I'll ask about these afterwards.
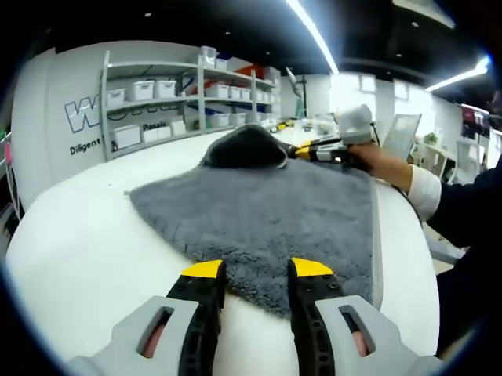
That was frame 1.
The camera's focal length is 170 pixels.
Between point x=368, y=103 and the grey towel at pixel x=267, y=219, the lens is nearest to the grey towel at pixel x=267, y=219.
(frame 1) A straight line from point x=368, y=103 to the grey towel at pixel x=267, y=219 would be 20.6 feet long.
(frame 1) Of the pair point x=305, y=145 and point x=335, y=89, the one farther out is point x=335, y=89.
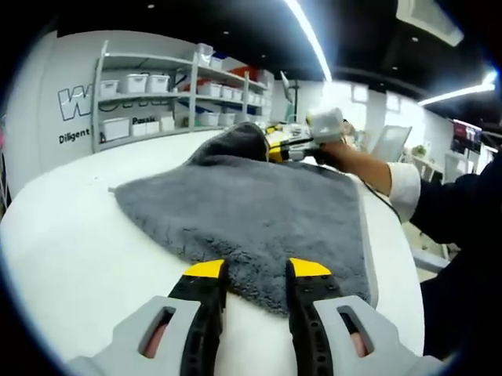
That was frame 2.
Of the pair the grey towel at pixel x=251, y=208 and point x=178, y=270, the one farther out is the grey towel at pixel x=251, y=208.
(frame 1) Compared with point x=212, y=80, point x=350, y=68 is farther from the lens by 2.9 feet.
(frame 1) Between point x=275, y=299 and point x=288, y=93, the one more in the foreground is point x=275, y=299.
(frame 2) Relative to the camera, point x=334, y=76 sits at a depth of 13.9 feet.
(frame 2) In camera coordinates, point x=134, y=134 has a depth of 5.8 feet.
